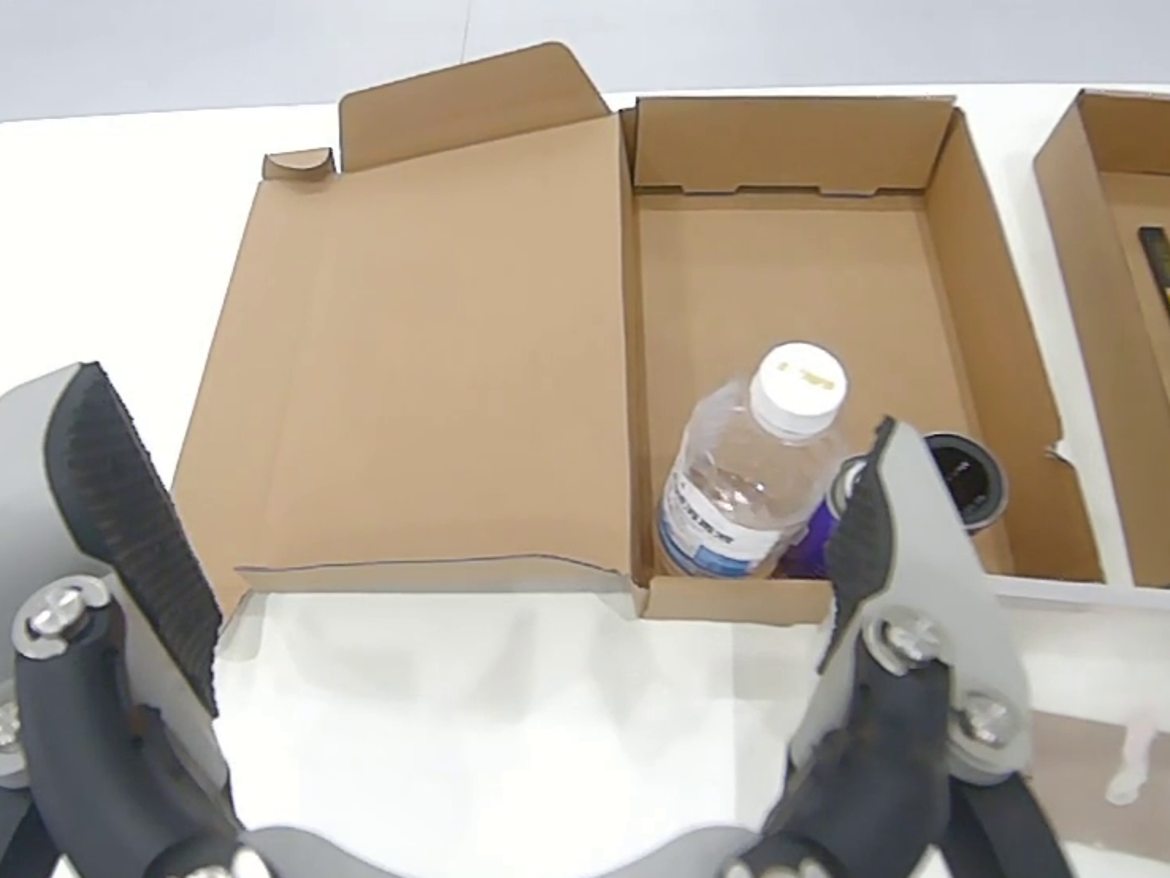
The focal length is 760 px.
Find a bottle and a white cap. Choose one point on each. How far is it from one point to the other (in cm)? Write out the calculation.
Bottle: pixel (758, 457), depth ~ 28.8 cm
White cap: pixel (801, 381), depth ~ 26.2 cm
Offset across the image ~ 2.9 cm
Depth offset = 28.8 - 26.2 = 2.6 cm
Straight-line distance = sqrt(offset across the image**2 + depth offset**2) = sqrt(2.9**2 + 2.6**2) = 3.9 cm
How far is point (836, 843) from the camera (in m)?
0.07
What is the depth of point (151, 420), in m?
0.48
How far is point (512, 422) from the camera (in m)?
0.41
